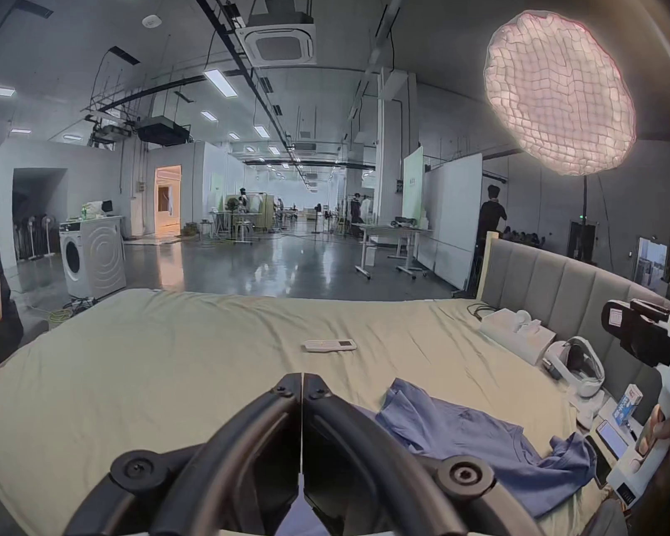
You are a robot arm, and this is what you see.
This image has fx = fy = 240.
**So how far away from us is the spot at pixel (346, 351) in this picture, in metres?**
0.680 m

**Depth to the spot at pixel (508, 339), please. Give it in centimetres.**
68.9 cm

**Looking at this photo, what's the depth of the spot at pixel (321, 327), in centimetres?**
81.5 cm

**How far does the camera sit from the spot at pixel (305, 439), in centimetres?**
8.1 cm

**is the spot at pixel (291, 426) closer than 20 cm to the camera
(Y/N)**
Y

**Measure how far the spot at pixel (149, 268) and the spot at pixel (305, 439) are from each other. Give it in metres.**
4.254 m

